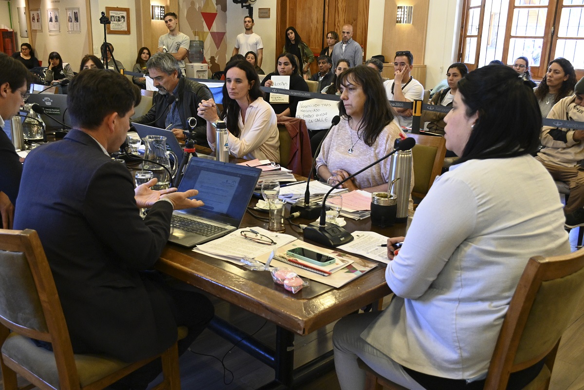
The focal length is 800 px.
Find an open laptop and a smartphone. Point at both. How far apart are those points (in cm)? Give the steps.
Open laptop: pixel (216, 199), depth ≈ 283.4 cm
Smartphone: pixel (311, 256), depth ≈ 253.1 cm
Gap in the image plane ≈ 37.4 cm
Depth gap = 283.4 − 253.1 = 30.3 cm
Straight-line distance = √(gap in the image plane² + depth gap²) = √(37.4² + 30.3²) = 48.1 cm
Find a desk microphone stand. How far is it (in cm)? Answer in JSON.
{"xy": [187, 148], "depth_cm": 327.1}
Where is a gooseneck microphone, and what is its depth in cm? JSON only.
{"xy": [332, 229], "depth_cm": 269.8}
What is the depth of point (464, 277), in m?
2.28
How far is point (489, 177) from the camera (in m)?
2.24
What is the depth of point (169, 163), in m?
3.56
